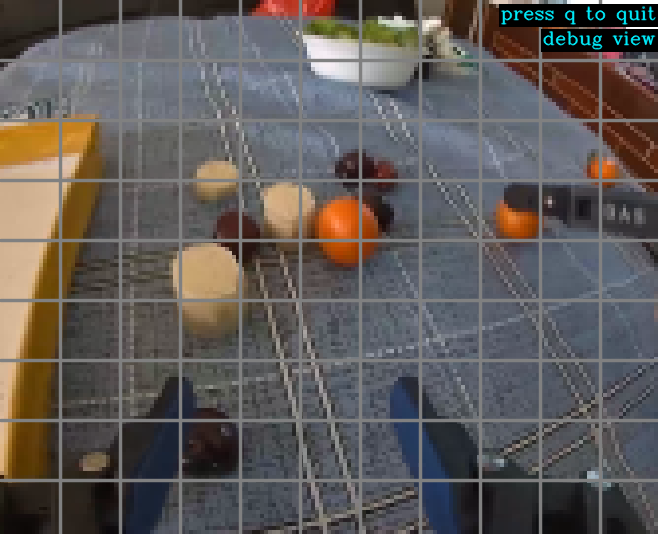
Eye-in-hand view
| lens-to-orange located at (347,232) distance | 20.9 cm. |
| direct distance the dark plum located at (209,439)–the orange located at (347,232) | 12.5 cm. |
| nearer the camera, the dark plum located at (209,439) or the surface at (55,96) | The dark plum located at (209,439). |
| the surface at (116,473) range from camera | 6.2 cm. |
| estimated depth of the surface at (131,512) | 5.6 cm. |
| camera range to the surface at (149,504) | 6.5 cm. |
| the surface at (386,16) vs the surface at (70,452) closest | The surface at (70,452). |
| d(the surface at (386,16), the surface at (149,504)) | 173.0 cm. |
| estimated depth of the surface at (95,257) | 20.5 cm. |
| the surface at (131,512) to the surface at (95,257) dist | 18.8 cm. |
